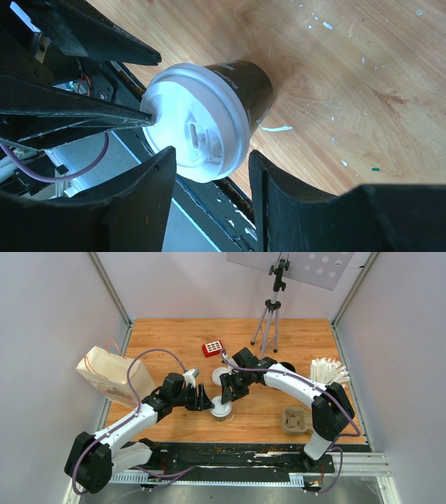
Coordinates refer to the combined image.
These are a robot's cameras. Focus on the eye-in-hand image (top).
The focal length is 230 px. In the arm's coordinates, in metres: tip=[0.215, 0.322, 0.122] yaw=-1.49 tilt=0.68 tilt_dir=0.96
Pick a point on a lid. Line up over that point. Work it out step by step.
Lid: at (194, 121)
Going straight down, the gripper lands at: (211, 151)
Offset right in the image ≈ -0.011 m
Offset up in the image ≈ 0.020 m
Image right, in the arm's axes = (cos(yaw), sin(yaw)) = (cos(-1.49), sin(-1.49)) = (0.081, -0.997)
Image up, in the arm's axes = (-sin(yaw), cos(yaw)) = (0.997, 0.081)
Move = offset right × image right + offset up × image up = -0.011 × (0.081, -0.997) + 0.020 × (0.997, 0.081) = (0.019, 0.013) m
Target = tip + move = (0.215, 0.322) + (0.019, 0.013) = (0.234, 0.335) m
Length of the move = √(0.019² + 0.013²) = 0.023 m
Lined up before moving (within 0.02 m)? 0.023 ≥ 0.02, so no
